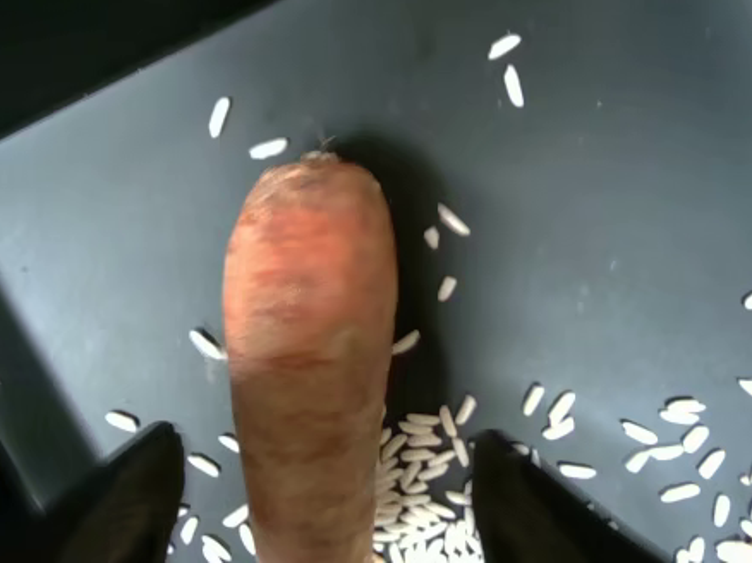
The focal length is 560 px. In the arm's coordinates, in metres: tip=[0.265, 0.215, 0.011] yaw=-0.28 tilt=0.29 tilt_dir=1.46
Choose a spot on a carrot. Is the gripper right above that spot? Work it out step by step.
Carrot: at (306, 239)
Spot straight below the gripper: (325, 452)
Offset right in the image: about -0.003 m
Offset up in the image: about 0.038 m
Image right, in the arm's axes = (cos(yaw), sin(yaw)) = (cos(-0.28), sin(-0.28)) = (0.961, -0.276)
Image up, in the arm's axes = (-sin(yaw), cos(yaw)) = (0.276, 0.961)
Move = offset right * image right + offset up * image up = -0.003 * (0.961, -0.276) + 0.038 * (0.276, 0.961) = (0.008, 0.037) m
Target = tip + move = (0.265, 0.215) + (0.008, 0.037) = (0.273, 0.252) m
Distance to move = sqrt(0.008^2 + 0.037^2) = 0.038 m
Lined up (within 0.02 m)? 0.038 >= 0.02, so no
